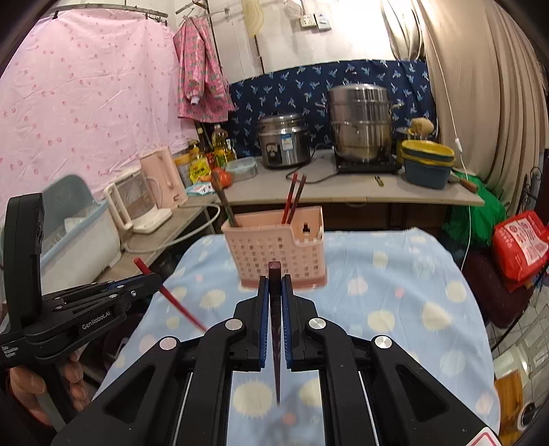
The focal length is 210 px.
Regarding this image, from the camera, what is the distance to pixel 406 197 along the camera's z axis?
23.89 inches

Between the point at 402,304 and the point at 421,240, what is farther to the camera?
the point at 421,240

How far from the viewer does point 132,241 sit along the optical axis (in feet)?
2.026

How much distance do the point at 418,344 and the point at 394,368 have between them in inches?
12.35

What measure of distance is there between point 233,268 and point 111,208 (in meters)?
0.469

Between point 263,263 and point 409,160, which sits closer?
point 263,263

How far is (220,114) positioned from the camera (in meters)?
1.105

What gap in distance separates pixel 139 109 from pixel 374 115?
1.077 meters

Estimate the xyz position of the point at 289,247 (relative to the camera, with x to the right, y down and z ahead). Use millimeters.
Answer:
(24, 30, 377)

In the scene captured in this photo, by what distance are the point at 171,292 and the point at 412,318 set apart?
532 mm

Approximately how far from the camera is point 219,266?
20.89 inches

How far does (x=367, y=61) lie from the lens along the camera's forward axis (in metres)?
0.780

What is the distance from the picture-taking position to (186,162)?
97.1 centimetres

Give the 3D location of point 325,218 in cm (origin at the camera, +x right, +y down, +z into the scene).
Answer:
(20.0, -5.0, 84.8)

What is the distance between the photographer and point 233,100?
1116 mm

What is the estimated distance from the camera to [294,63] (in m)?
0.982

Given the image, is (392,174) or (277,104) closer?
(392,174)
